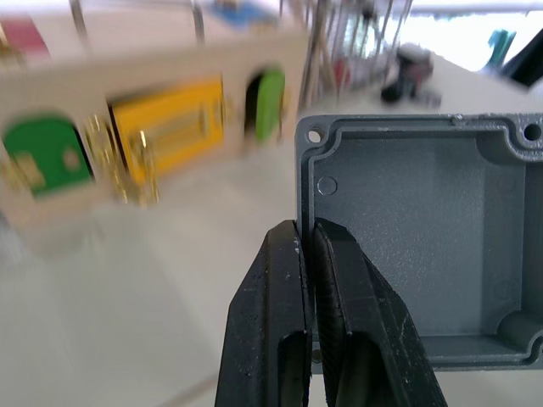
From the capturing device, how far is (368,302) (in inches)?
2.46

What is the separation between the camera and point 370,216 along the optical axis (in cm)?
10.9

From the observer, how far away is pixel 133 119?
277 mm

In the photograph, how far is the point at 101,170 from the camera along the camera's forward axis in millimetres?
296

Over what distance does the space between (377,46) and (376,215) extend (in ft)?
1.528

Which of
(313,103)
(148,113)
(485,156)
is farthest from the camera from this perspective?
(313,103)

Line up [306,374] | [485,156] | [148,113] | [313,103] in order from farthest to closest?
[313,103] > [148,113] > [485,156] > [306,374]

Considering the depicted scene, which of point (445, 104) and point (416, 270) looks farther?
point (445, 104)

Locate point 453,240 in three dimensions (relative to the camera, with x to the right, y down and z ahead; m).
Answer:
(0.060, 0.013, 0.110)

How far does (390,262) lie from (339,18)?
381mm

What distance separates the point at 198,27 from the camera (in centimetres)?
27.5

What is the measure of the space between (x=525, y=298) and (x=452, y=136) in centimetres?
6.0

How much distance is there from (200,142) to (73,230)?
0.450 ft

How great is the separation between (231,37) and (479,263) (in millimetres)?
268

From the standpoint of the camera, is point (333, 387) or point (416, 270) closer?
point (333, 387)

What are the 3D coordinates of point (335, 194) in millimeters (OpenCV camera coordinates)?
(20, -2, 107)

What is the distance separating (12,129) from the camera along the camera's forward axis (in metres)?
0.242

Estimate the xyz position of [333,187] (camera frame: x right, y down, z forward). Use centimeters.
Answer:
(2.0, -0.4, 10.8)

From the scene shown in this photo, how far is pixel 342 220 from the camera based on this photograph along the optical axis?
108 millimetres

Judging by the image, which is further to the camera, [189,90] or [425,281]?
[189,90]

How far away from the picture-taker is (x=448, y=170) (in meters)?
0.108

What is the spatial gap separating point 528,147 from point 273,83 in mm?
277

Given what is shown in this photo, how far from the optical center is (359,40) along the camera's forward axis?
454mm
